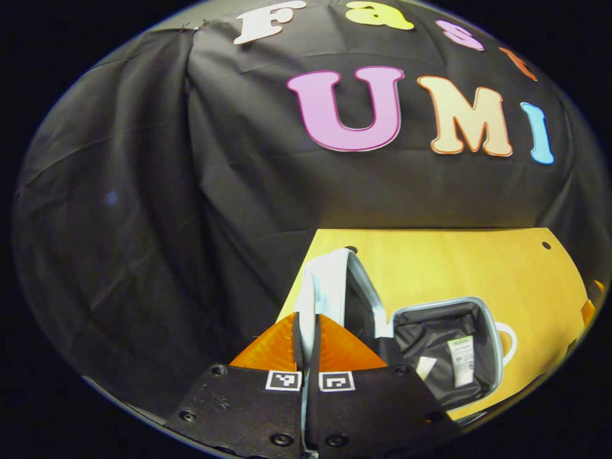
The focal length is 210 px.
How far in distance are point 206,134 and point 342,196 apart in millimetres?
531

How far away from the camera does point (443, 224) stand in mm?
616

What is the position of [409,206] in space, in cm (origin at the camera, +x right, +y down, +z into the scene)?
(34.3, -8.7, 61.4)

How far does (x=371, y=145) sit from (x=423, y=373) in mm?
649

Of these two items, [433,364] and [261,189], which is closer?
[433,364]

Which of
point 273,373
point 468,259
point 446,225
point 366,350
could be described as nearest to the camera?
point 273,373

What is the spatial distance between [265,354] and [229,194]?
0.691 metres

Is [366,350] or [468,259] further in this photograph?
[468,259]

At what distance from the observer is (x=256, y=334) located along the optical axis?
824mm

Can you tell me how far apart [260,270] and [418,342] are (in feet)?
2.358

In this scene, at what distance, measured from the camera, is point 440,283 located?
448 mm

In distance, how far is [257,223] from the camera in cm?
76.4

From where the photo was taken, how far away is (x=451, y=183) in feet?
1.689

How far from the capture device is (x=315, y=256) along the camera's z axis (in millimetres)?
654

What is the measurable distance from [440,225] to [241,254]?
78.7cm

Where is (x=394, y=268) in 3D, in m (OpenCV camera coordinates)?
(0.254, 0.128, 0.539)

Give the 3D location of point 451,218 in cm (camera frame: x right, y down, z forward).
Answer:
(51.5, -4.6, 59.1)

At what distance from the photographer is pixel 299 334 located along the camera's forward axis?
10.6 centimetres

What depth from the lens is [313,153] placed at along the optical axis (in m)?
0.581

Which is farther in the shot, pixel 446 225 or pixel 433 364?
pixel 446 225

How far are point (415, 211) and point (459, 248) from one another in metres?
0.211

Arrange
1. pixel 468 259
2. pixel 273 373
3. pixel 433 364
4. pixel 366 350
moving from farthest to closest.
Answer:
pixel 468 259, pixel 433 364, pixel 366 350, pixel 273 373

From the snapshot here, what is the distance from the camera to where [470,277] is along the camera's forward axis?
16.80 inches
